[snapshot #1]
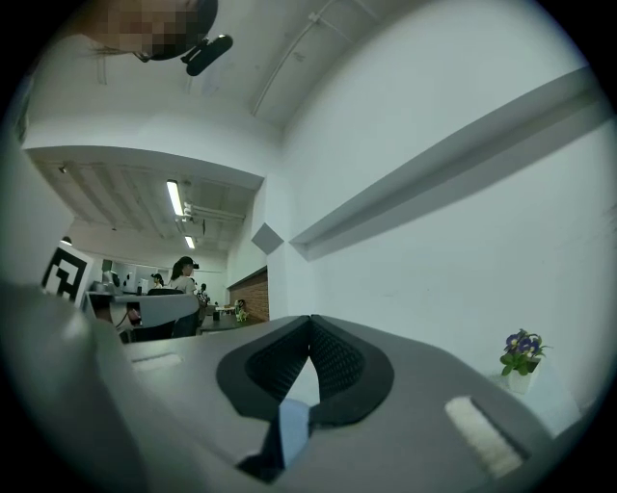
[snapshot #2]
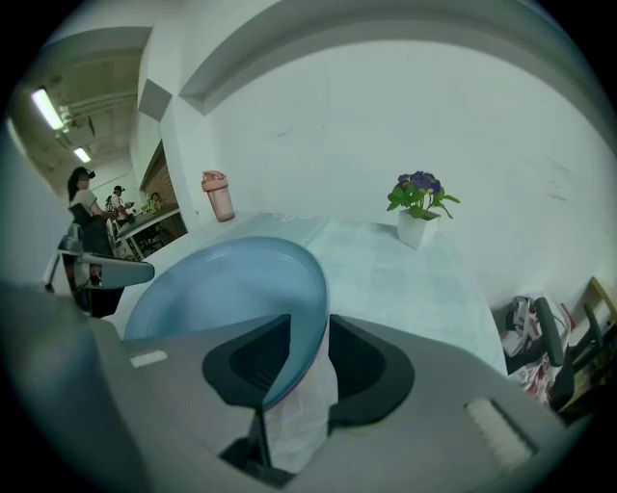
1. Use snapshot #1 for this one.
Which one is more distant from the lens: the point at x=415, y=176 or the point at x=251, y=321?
the point at x=251, y=321
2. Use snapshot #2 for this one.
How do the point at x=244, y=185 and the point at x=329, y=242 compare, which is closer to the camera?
the point at x=329, y=242
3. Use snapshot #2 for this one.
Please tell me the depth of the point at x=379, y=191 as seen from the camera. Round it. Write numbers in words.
forty-two centimetres
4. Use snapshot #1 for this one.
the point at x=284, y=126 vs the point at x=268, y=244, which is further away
the point at x=284, y=126
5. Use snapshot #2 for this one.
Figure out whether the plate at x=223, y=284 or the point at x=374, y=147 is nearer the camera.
the plate at x=223, y=284
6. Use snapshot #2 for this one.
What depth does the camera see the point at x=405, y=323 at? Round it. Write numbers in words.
fourteen centimetres
